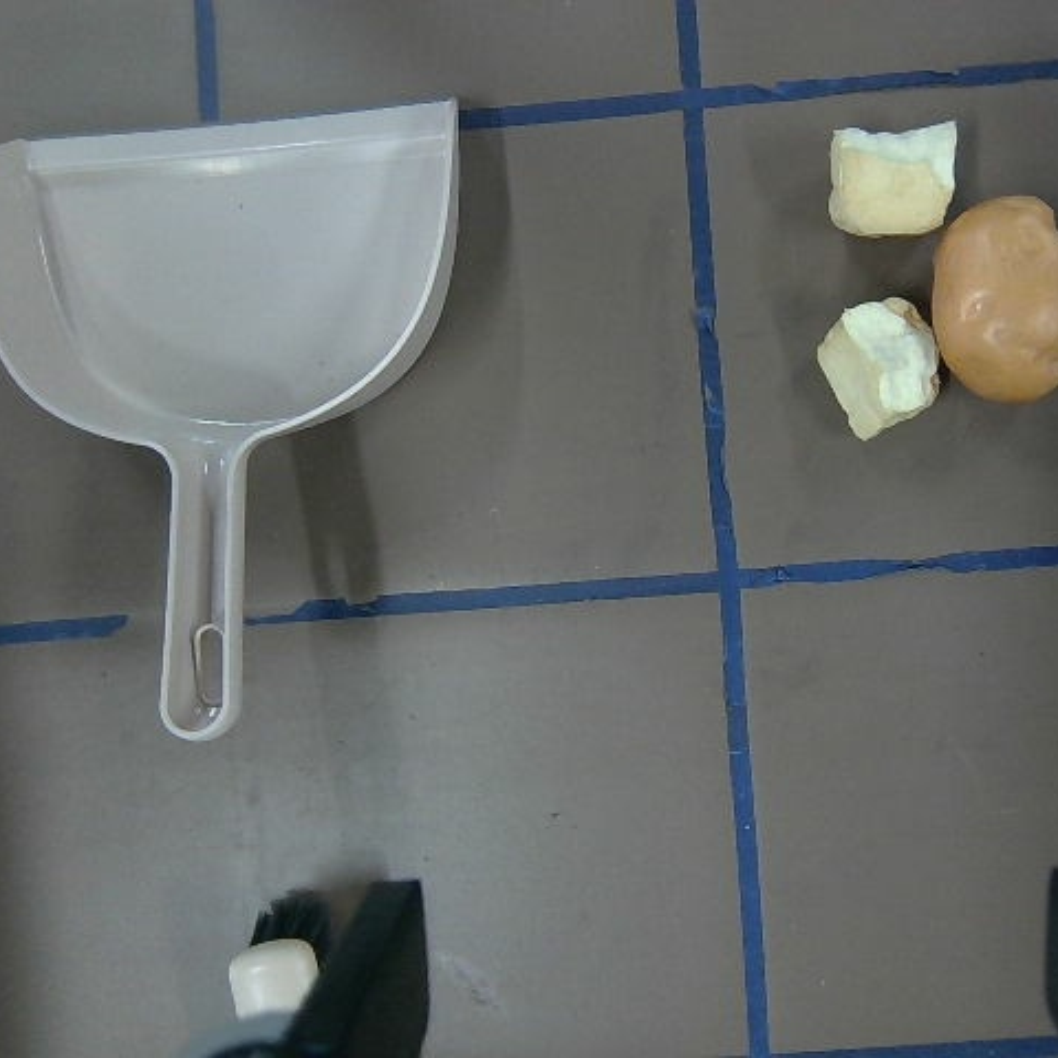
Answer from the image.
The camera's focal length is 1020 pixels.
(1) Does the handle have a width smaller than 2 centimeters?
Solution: no
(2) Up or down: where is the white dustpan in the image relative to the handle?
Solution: up
